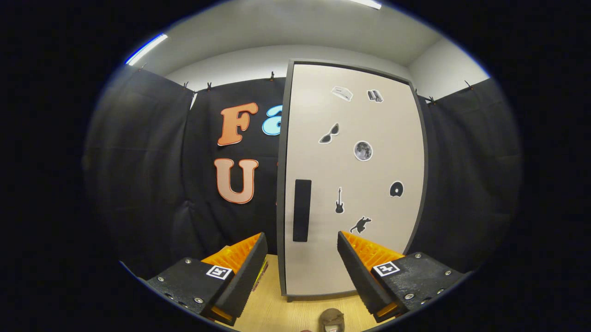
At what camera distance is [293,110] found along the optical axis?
0.289 m

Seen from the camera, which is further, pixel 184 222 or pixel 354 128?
pixel 184 222

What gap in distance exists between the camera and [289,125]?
0.947ft

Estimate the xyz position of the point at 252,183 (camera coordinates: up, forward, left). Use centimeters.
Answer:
(-7.6, 82.8, 26.9)

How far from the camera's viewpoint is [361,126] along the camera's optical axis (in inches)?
11.38

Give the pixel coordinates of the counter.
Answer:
(277, 313)

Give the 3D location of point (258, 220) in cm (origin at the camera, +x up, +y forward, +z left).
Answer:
(-32.8, 82.7, 24.7)

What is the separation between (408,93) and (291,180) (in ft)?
1.381

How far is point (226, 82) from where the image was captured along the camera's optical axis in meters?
0.958

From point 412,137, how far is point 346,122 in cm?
17.9

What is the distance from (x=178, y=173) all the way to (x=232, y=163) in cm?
46.4

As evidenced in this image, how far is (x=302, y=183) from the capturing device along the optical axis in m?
0.263

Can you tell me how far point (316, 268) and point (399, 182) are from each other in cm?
30.7

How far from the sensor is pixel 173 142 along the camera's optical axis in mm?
780

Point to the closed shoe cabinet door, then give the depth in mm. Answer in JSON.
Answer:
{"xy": [355, 184], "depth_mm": 290}

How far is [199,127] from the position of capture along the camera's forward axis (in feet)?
2.844

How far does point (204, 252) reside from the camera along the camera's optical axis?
823 mm

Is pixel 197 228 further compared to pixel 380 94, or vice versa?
pixel 197 228
